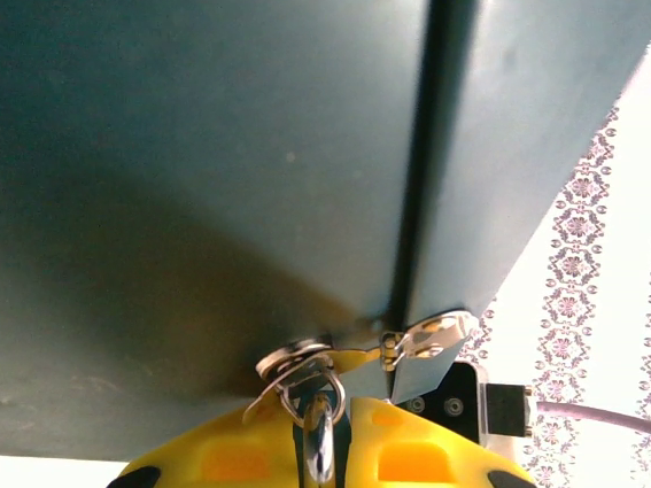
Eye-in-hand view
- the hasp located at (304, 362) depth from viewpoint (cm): 8
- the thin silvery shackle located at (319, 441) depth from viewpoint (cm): 7
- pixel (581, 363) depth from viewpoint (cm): 63
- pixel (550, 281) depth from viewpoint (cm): 66
